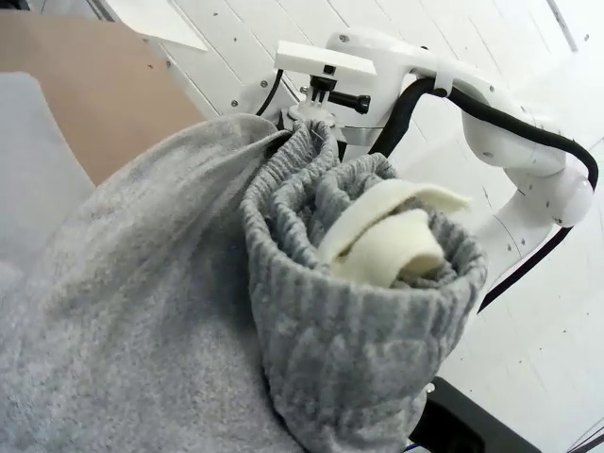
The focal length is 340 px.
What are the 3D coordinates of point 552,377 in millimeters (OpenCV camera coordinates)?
(1929, 1121, 1926)

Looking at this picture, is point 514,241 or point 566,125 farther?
point 566,125

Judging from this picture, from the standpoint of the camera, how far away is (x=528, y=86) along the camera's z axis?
4.378ft

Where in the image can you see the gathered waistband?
(359, 312)

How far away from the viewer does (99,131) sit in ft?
1.163

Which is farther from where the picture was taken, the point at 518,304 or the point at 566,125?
the point at 518,304

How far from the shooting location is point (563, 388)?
194.8cm

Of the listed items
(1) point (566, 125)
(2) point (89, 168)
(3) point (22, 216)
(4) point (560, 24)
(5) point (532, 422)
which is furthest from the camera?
(5) point (532, 422)

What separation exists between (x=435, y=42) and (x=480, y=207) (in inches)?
33.93

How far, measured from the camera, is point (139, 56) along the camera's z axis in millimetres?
561

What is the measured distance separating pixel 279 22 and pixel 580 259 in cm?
220.8

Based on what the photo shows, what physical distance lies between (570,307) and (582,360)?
621 mm

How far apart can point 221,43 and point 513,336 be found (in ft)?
7.916

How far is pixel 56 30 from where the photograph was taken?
0.349m

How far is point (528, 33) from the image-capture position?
122.1cm

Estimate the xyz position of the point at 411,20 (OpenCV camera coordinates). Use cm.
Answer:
(52.1, -99.5, 134.0)

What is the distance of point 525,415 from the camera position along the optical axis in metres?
2.076

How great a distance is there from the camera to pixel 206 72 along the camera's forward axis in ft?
4.723
